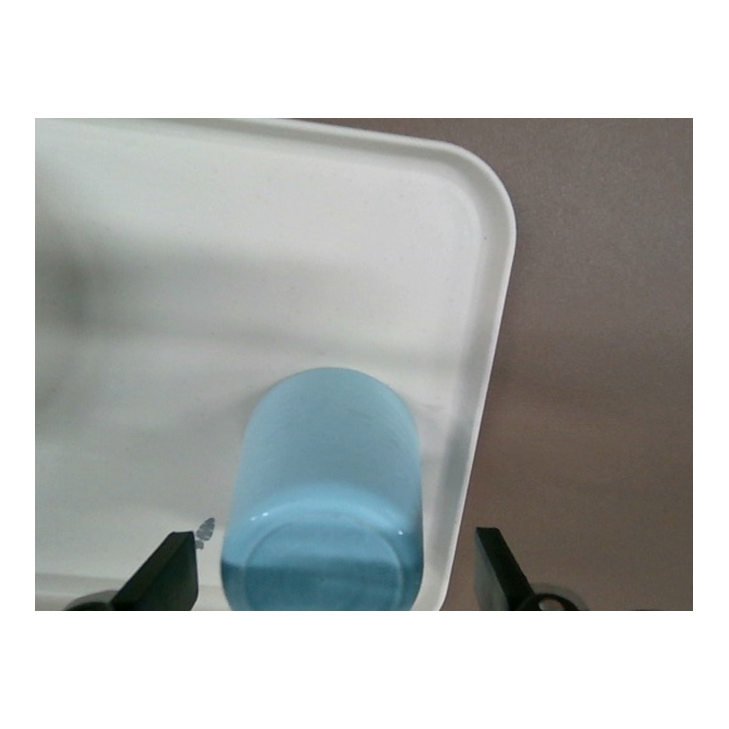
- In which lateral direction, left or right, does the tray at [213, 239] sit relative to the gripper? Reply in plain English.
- The tray at [213, 239]? left.
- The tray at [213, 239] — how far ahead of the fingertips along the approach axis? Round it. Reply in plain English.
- Approximately 3 cm.
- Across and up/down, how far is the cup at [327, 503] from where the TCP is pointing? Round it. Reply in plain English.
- 0 cm to the left and 3 cm up should do it.
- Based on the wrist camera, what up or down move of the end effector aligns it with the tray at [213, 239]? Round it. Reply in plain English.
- Estimate: 10 cm up.
